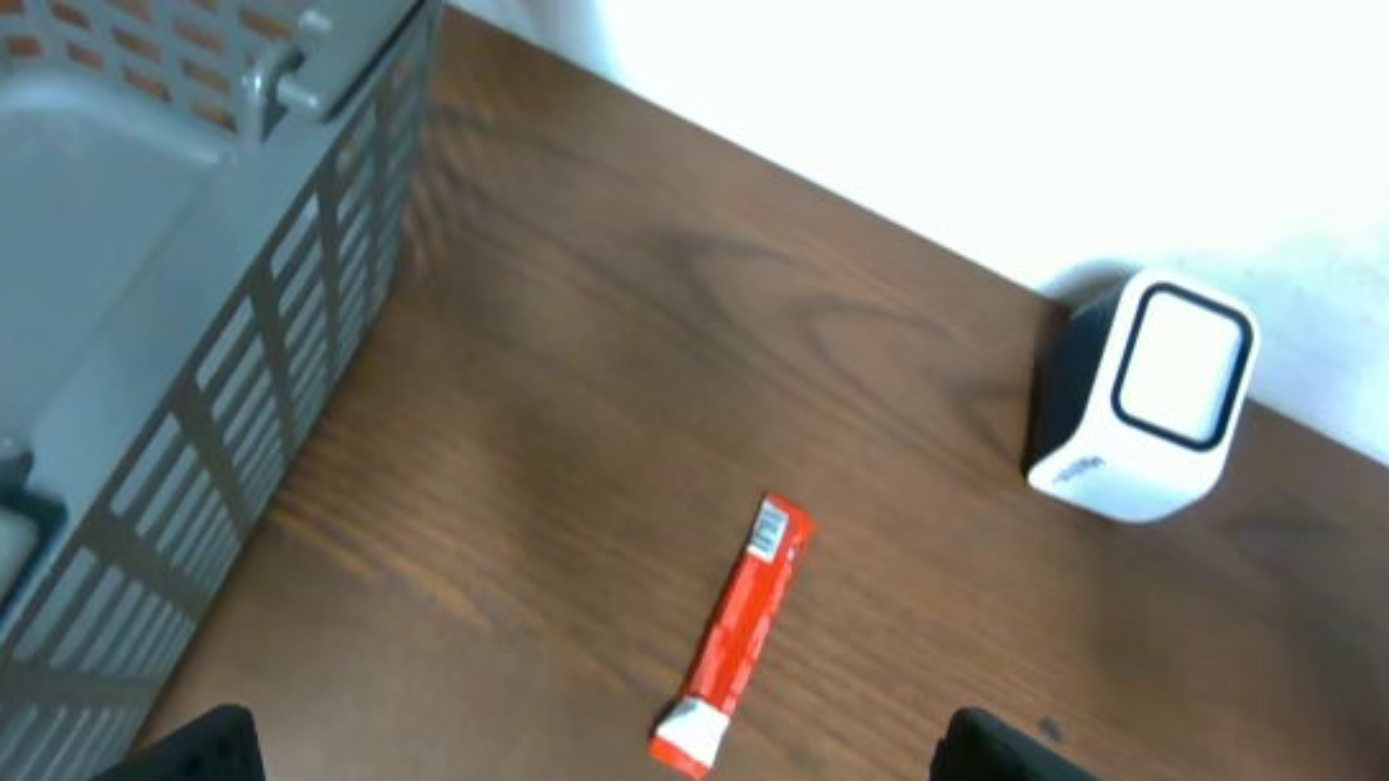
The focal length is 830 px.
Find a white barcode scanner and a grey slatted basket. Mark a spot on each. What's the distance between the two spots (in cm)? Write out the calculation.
White barcode scanner: at (1150, 366), depth ≈ 45.6 cm
Grey slatted basket: at (88, 179), depth ≈ 42.2 cm
Gap in the image plane ≈ 57.6 cm
Depth gap = 45.6 − 42.2 = 3.4 cm
Straight-line distance = √(gap in the image plane² + depth gap²) = √(57.6² + 3.4²) = 57.7 cm
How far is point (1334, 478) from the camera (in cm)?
55.4
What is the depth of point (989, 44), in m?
0.429
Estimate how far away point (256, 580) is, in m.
0.397
